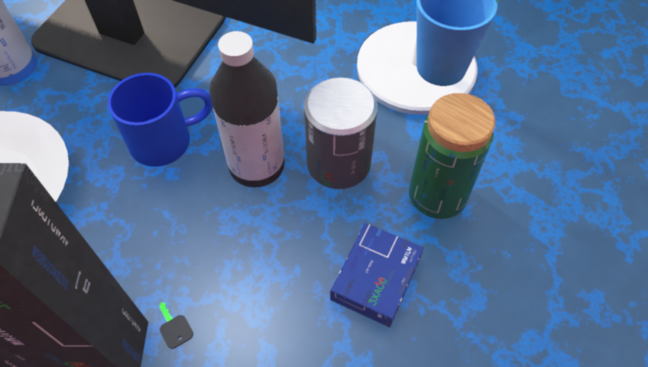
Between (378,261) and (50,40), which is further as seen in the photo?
(50,40)

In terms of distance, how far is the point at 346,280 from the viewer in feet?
1.900

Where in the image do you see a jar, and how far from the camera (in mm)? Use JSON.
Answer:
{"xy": [451, 154], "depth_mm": 541}

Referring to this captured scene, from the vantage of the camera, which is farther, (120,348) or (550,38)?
(550,38)

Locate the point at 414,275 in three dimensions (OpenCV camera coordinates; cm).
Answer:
(9.4, 9.5, 61.1)

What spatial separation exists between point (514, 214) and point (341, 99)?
0.232 meters

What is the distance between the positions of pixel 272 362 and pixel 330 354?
0.056 metres

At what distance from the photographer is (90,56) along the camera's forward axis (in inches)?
29.92

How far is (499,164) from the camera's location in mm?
683

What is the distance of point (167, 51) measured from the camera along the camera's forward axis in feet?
2.509

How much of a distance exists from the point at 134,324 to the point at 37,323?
0.143 m

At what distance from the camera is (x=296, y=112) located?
0.725m

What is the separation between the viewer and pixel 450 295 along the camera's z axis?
0.599 m

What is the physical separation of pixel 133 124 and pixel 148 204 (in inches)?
3.71

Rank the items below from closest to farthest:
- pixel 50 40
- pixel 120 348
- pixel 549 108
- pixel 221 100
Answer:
pixel 120 348
pixel 221 100
pixel 549 108
pixel 50 40

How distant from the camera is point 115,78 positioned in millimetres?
747

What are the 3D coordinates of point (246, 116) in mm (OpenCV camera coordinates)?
(-73, -63, 559)

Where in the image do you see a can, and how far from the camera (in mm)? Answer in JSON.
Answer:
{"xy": [339, 131], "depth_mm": 574}

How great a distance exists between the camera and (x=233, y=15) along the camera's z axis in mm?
687
